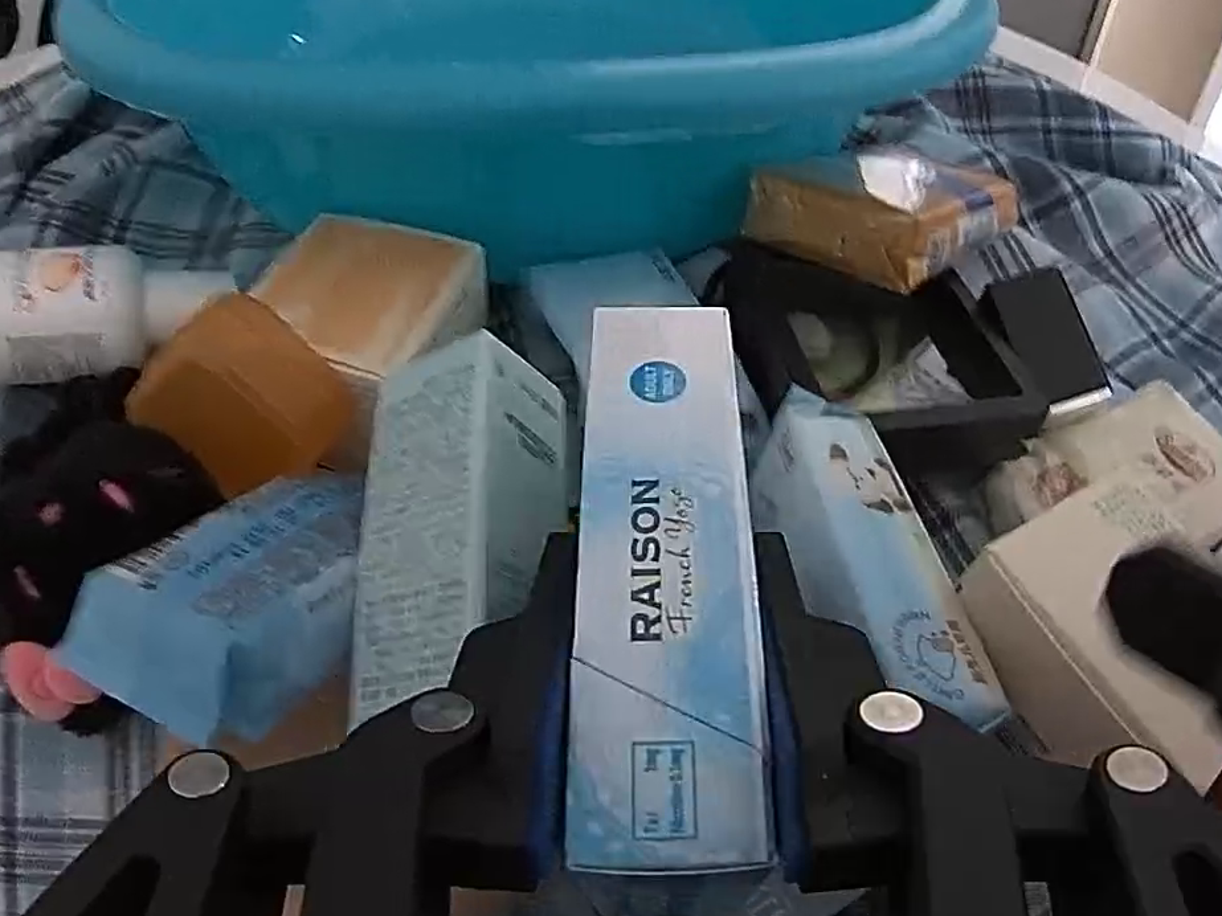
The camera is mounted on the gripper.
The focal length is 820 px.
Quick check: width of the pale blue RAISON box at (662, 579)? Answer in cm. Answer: about 2.2 centimetres
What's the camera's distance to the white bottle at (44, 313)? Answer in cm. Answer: about 17.7 centimetres
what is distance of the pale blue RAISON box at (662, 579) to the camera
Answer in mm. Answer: about 97 millimetres
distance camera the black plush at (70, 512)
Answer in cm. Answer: about 13.6 centimetres
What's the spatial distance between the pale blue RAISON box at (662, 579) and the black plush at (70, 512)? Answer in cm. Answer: about 13.1 centimetres
